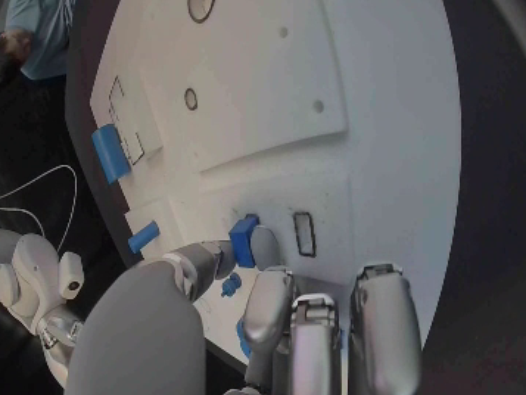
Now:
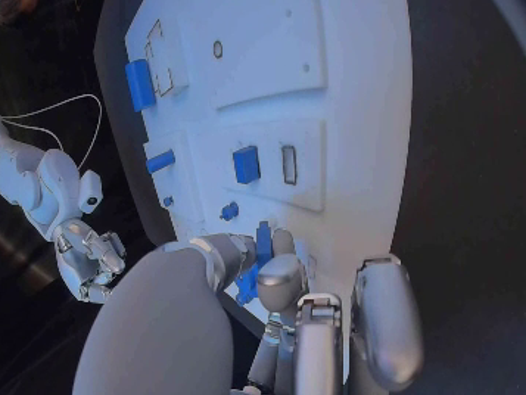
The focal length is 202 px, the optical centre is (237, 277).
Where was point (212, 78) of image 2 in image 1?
[190, 136]
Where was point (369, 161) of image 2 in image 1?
[408, 218]
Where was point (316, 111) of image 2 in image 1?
[334, 162]
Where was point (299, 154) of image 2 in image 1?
[317, 220]
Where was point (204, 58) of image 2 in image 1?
[175, 112]
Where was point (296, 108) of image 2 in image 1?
[307, 161]
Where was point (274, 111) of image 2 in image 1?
[276, 167]
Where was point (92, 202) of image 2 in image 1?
[73, 287]
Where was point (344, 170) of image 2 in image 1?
[375, 232]
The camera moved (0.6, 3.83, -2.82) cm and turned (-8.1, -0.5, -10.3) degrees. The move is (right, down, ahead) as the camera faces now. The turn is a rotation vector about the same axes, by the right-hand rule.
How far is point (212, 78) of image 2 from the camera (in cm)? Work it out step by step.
Match in image 1: (190, 136)
Lens distortion: too large to triangulate
Estimated depth: about 14.4 cm
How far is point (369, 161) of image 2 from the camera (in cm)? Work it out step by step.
Match in image 1: (408, 218)
Lens distortion: too large to triangulate
Estimated depth: about 9.8 cm
